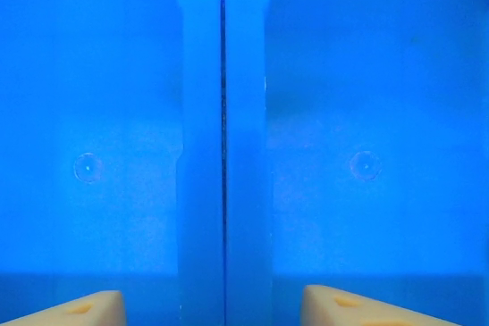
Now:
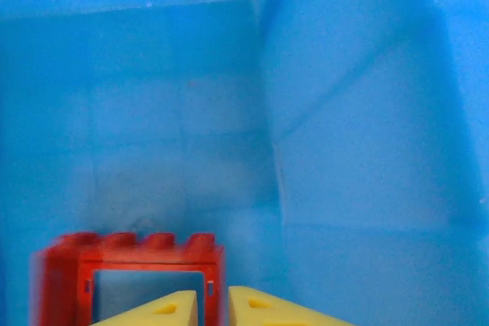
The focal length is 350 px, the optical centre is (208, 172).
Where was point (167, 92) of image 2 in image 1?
[394, 46]
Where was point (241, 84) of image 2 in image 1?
[462, 44]
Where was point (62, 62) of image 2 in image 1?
[303, 10]
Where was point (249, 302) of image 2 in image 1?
on the gripper
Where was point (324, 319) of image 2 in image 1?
on the gripper
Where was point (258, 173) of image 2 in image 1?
[468, 126]
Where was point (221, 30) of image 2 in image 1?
out of view
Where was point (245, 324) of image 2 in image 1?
on the gripper
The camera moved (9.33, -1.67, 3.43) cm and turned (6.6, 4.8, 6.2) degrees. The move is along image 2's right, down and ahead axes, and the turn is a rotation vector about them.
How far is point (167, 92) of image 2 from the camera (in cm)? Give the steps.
Match in image 1: (394, 46)
Lens distortion: small
With the camera's turn undone = (394, 46) rotated by (-6.6, -4.8, -6.2) degrees = (341, 77)
Parallax in x = 341 − 167 = 174 px
Pixels from centre = 341 − 208 = 133 px
Depth = (focal length × move right − pixels from centre × move ahead) ÷ parallax = (350 × 9.33 − 133 × 3.43) ÷ 174 = (3265.5 − 456.19) ÷ 174 = 2809.31 ÷ 174 = 16.1 cm
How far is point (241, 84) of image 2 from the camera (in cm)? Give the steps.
Match in image 1: (462, 44)
Lens distortion: small
With the camera's turn undone = (462, 44) rotated by (-6.6, -4.8, -6.2) degrees = (400, 71)
Parallax in x = 400 − 241 = 159 px
Pixels from centre = 400 − 208 = 192 px
Depth = (focal length × move right − pixels from centre × move ahead) ÷ parallax = (350 × 9.33 − 192 × 3.43) ÷ 159 = (3265.5 − 658.56) ÷ 159 = 2606.94 ÷ 159 = 16.4 cm
